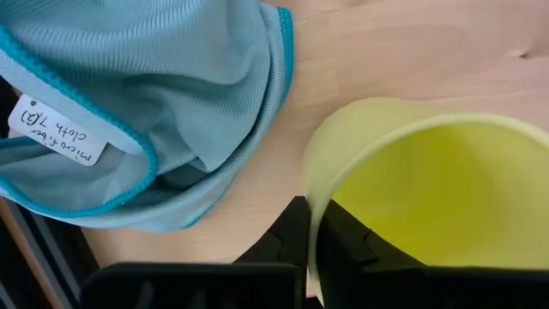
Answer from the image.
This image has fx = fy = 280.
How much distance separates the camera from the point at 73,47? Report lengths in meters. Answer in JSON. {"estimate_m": 0.087}
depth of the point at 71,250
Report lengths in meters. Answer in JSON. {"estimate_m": 0.189}
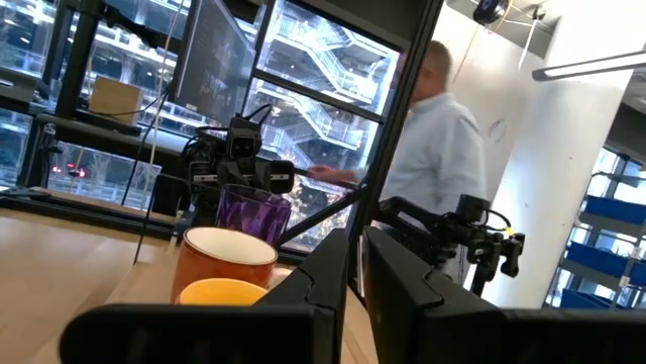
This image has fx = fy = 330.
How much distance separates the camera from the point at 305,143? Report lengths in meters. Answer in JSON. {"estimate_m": 2.829}
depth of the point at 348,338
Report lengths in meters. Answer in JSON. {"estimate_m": 0.543}
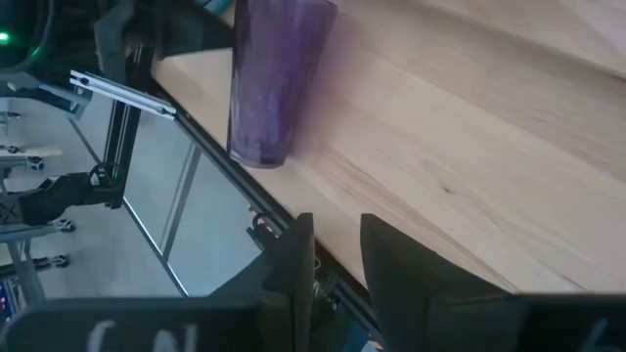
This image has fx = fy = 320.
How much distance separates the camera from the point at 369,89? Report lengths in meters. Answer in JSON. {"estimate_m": 0.275}
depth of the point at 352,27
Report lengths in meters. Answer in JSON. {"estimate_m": 0.282}
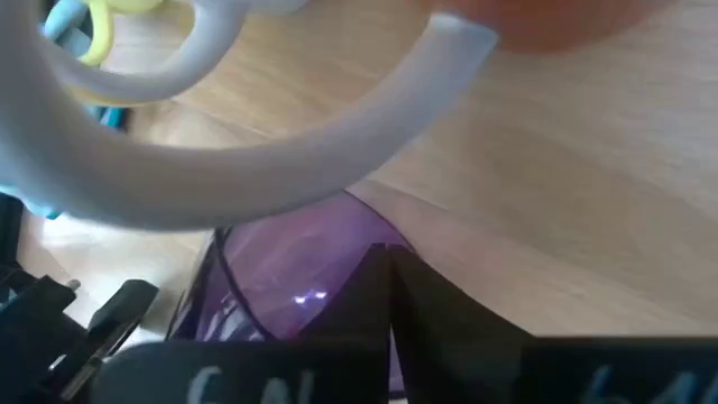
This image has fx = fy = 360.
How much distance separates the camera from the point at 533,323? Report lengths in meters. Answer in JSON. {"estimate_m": 0.128}
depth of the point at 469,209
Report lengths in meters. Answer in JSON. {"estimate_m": 0.139}
